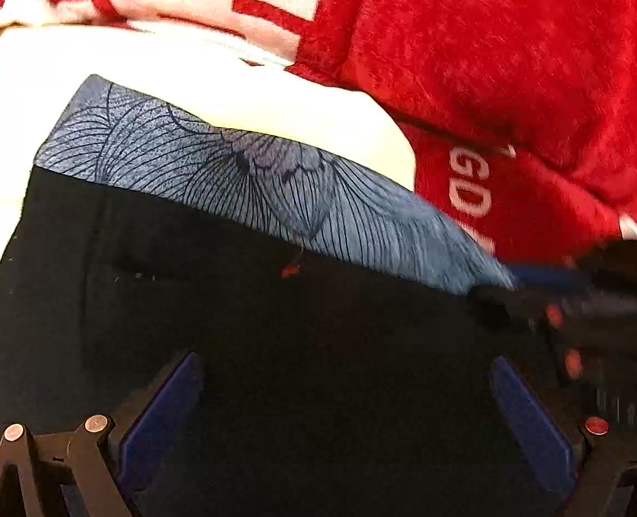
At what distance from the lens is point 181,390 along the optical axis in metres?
0.095

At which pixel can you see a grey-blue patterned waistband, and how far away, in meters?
(243, 174), 0.147 meters

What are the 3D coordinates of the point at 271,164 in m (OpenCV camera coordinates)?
(-0.022, -0.043, 0.152)

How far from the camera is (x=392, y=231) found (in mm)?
158

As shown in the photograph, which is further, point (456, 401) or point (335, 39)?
point (335, 39)

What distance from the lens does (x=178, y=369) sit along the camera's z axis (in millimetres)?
95

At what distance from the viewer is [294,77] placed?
7.99 inches

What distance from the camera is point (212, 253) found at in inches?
5.35

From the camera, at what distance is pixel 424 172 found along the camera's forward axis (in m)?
0.214

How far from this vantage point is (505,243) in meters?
0.199

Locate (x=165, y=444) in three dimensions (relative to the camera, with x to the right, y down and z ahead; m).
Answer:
(-0.045, 0.053, 0.080)

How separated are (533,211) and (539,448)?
198 millimetres

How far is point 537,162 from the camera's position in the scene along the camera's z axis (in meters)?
0.228

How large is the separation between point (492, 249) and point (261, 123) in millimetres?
160

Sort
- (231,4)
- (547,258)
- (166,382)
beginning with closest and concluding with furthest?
(166,382), (231,4), (547,258)

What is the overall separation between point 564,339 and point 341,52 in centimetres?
20.7

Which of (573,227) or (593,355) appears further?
(573,227)

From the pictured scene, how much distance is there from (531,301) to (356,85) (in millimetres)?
173
